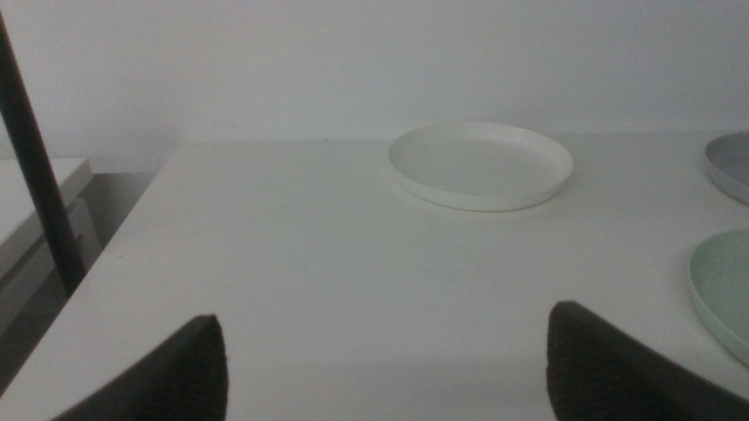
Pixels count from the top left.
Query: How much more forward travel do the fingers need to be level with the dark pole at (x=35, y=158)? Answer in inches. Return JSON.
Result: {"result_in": 11.5}
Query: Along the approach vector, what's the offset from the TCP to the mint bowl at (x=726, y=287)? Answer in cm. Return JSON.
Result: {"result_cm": 22.9}
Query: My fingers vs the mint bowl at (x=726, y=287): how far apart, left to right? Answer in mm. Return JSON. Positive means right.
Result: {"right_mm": 247}
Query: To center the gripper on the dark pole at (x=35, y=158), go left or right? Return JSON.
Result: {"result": "left"}
